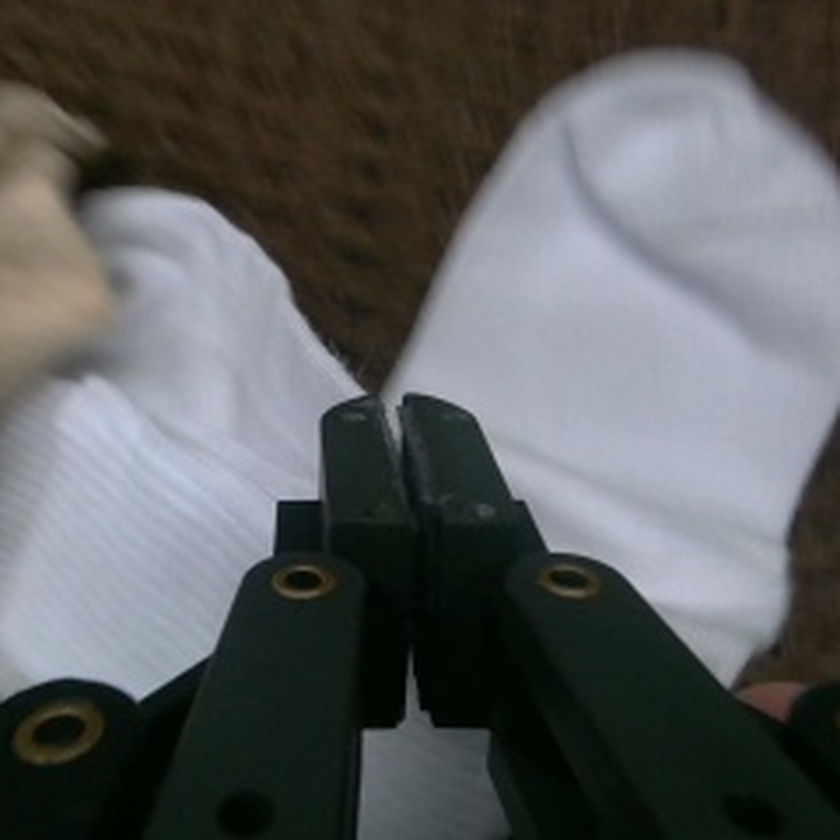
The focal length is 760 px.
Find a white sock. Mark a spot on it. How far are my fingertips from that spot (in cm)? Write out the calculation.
Where the fingertips would meet: at (390, 477), depth ≈ 11.2 cm
White sock: at (645, 313), depth ≈ 16.2 cm
Ahead = object depth - fingertip depth = 16.2 - 11.2 = 5.0 cm
Right of the fingertips ≈ 5.9 cm
Down from the fingertips ≈ -3.1 cm
Total distance = √(ahead² + right² + down²) = √(5.0² + 5.9² + (-3.1)²) = 8.3 cm
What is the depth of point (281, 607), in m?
0.069
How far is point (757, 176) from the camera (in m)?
0.163
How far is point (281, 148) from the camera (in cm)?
18.4
